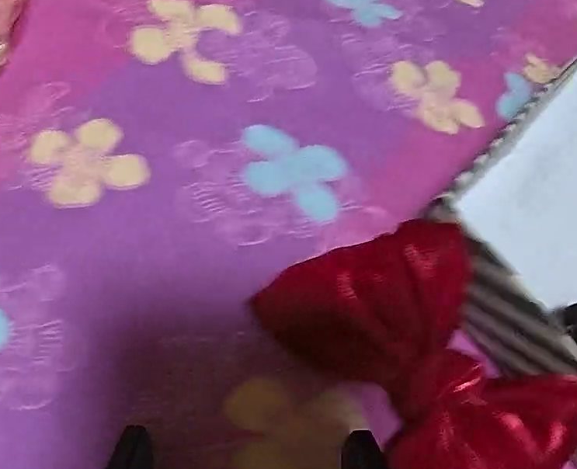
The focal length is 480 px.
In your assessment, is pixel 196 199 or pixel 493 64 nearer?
pixel 196 199

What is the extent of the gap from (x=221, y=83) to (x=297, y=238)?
74 millimetres

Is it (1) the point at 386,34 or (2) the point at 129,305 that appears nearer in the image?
(2) the point at 129,305

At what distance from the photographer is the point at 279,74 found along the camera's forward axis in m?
0.191

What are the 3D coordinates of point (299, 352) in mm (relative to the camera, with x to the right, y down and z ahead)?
(3, 34, 137)

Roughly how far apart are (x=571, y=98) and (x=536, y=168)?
8.2 cm

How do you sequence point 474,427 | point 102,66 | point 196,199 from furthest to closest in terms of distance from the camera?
point 102,66, point 196,199, point 474,427

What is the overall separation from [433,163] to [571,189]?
2.98 inches

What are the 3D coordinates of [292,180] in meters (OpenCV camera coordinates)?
(0.001, -0.019, 0.168)

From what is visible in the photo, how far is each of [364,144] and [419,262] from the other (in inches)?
2.91

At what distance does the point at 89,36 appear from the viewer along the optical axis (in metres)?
0.185

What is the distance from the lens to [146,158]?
161 mm

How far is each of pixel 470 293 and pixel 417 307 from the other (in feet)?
0.092

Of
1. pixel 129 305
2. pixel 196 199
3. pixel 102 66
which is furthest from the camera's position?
pixel 102 66

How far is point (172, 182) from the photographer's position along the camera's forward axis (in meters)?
0.158

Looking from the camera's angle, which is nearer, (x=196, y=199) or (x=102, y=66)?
(x=196, y=199)

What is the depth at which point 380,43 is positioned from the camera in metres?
0.219

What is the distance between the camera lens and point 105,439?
0.115m

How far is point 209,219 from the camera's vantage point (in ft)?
0.504

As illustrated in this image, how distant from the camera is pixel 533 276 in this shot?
0.167 metres

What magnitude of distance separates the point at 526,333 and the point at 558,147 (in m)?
0.129

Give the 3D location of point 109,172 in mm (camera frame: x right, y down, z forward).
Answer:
(-60, -23, 156)

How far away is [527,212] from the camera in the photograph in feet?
0.598
